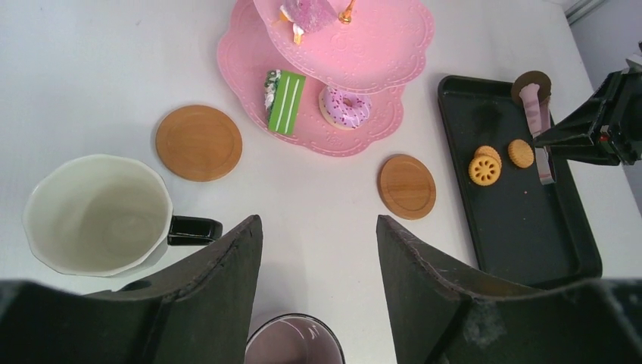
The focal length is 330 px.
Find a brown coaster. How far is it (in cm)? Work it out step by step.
Pixel: (199, 143)
Endpoints: (156, 143), (241, 143)
Size in the image = 241 - 156 = 85 px
True size ≈ 8.9 cm
Depth = focal length × true size / size in the image = 330 × 8.9 / 85 = 34.6 cm
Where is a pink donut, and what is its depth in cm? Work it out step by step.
Pixel: (344, 106)
Endpoints: (320, 104), (369, 115)
Size in the image = √((369 - 320)² + (115 - 104)²) = 50 px
True size ≈ 6.5 cm
Depth = focal length × true size / size in the image = 330 × 6.5 / 50 = 42.9 cm
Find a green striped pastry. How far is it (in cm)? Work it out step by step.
Pixel: (284, 83)
Endpoints: (273, 130), (287, 71)
Size in the image = √((287 - 273)² + (130 - 71)²) = 61 px
True size ≈ 6.9 cm
Depth = focal length × true size / size in the image = 330 × 6.9 / 61 = 37.3 cm
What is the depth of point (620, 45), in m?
0.697
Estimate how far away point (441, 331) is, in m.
0.069
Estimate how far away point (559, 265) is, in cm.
49.7
